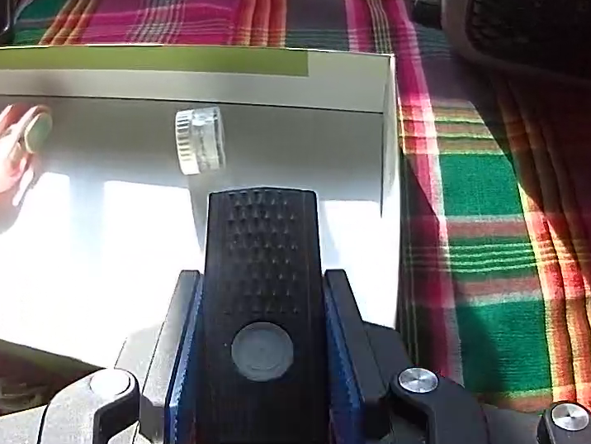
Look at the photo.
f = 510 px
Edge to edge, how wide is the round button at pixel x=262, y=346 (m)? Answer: 0.013 m
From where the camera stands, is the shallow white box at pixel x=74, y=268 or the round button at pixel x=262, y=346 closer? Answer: the round button
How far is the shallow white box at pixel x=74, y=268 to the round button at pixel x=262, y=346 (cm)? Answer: 12.0 cm
